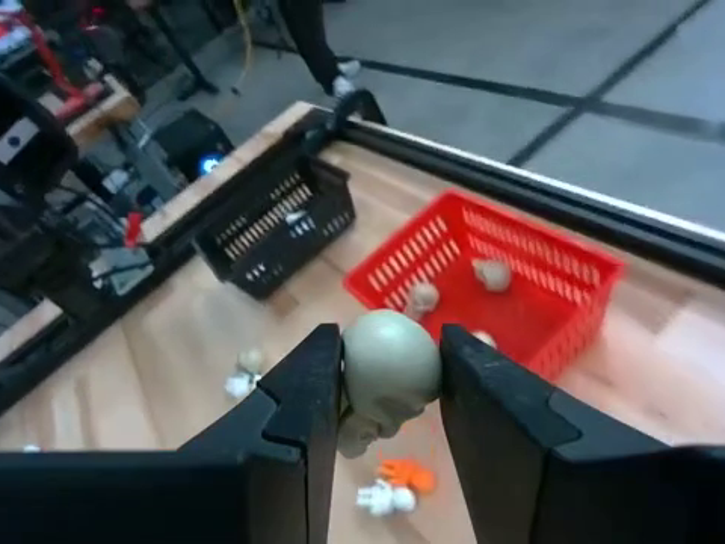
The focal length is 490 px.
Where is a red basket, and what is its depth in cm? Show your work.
Location: (541, 318)
Edge pixels: (386, 240), (599, 326)
Size in pixels = √((599 − 386)² + (326 − 240)²) = 230 px
Physical size ≈ 15.4 cm
Distance from the camera = focal length × physical size / size in pixels = 490 × 15.4 / 230 = 32.8 cm
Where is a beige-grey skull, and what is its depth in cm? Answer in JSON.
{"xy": [393, 363], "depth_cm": 9.6}
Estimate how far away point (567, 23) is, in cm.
227.9
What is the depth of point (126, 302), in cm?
57.9
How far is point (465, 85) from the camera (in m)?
2.290
